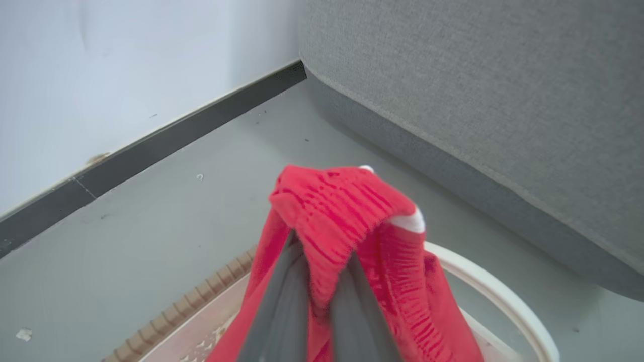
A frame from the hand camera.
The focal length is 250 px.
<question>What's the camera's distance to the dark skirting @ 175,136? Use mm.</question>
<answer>361mm</answer>
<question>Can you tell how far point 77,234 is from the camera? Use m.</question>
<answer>0.28m</answer>
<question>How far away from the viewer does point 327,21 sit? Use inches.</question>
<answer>11in</answer>
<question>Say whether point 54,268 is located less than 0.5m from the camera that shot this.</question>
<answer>yes</answer>
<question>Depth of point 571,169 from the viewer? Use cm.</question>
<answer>19cm</answer>
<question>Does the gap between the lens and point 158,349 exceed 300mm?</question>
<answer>no</answer>
